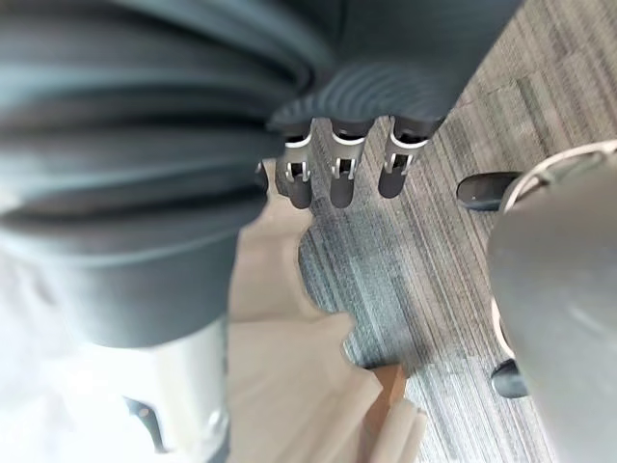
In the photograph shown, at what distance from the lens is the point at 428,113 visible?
91mm

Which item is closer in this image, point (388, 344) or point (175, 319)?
point (175, 319)

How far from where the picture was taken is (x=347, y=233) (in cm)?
60.9

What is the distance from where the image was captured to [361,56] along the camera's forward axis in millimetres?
65

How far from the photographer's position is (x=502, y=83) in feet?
1.614

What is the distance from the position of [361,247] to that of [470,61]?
0.539m

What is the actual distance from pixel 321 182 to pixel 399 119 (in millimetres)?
513

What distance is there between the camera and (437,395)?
0.592 meters

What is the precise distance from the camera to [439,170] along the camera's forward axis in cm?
54.1

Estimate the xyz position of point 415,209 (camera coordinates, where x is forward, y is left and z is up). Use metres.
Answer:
(0.563, -0.222, 0.064)

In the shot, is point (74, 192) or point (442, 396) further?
point (442, 396)

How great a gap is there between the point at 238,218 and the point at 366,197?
55.5cm

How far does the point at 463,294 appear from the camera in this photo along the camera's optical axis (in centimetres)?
55.4

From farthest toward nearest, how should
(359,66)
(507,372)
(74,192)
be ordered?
(507,372)
(359,66)
(74,192)

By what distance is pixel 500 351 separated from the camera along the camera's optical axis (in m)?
0.550

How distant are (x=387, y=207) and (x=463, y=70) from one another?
520 mm

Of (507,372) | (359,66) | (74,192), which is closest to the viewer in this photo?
(74,192)

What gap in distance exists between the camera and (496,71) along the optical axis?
49.2cm

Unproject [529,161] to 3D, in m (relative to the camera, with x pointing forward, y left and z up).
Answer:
(0.487, -0.383, 0.137)

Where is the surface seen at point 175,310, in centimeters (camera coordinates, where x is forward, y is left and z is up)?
(6.1, 2.6, -1.4)

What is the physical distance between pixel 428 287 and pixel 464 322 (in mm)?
91

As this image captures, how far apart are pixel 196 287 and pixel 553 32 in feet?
2.248
